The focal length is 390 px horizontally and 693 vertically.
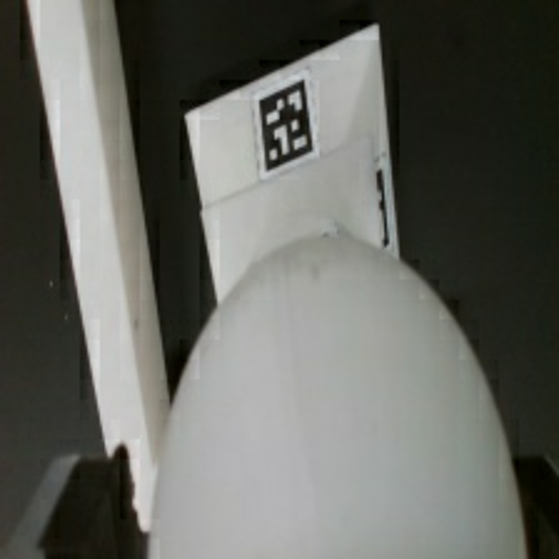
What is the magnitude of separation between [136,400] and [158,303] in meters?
0.033

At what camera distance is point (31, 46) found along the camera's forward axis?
178mm

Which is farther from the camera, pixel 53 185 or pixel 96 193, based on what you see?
pixel 53 185

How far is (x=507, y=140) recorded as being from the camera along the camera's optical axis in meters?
0.182

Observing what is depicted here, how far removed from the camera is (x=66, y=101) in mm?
152

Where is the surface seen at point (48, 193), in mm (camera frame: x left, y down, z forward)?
(113, -22, 191)

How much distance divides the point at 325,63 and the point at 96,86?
95 millimetres

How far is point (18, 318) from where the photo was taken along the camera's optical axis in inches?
8.00

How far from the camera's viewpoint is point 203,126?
178mm

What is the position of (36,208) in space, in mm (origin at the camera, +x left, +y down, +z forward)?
(120, -18, 192)

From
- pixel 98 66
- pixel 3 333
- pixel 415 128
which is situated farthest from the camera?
pixel 3 333

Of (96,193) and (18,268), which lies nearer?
(96,193)

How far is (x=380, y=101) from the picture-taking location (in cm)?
17.4

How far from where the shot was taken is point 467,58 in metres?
0.176

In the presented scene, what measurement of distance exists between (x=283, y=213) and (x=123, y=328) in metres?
0.084

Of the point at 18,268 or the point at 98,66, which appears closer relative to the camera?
the point at 98,66

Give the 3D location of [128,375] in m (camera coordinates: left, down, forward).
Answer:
(0.068, 0.025, 0.175)

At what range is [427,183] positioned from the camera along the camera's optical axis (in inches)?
7.34

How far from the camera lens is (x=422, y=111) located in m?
0.180

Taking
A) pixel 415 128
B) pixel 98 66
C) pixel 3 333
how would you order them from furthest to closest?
pixel 3 333
pixel 415 128
pixel 98 66

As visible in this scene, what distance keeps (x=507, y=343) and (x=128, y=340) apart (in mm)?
183

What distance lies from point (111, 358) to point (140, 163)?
2.07 inches

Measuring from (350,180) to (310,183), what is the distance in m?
0.013
